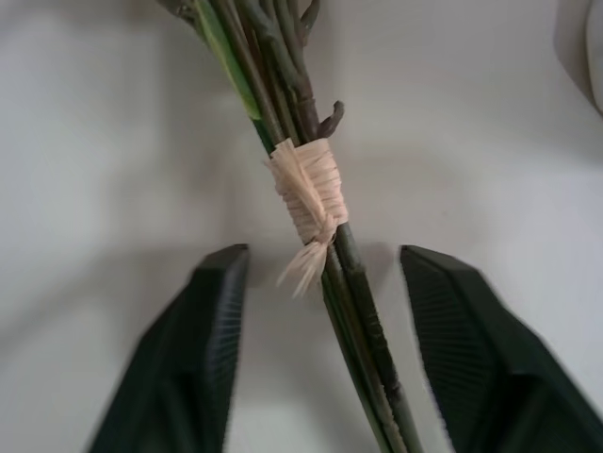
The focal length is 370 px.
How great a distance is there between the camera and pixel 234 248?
9.5 centimetres

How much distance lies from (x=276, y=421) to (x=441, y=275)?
60 millimetres

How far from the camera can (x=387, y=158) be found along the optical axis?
110mm

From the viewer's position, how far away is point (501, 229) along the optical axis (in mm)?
109

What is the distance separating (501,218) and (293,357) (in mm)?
73

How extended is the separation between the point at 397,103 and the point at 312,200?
0.151 ft

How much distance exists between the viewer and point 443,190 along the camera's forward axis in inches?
4.31

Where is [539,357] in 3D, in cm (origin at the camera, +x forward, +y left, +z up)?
(6.6, -4.3, -2.3)

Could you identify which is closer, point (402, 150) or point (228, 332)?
point (228, 332)

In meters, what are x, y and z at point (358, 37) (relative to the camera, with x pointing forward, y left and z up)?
(0.112, -0.017, 0.058)

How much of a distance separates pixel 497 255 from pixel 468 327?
4.9cm

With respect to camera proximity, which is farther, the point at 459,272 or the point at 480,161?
the point at 480,161

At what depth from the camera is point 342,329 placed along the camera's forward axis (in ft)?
0.31

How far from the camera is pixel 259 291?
0.347ft

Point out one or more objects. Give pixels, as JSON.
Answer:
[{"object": "pale straw-coloured band", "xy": [308, 189]}]

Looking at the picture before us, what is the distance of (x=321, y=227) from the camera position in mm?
90

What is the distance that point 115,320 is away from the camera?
0.10 metres
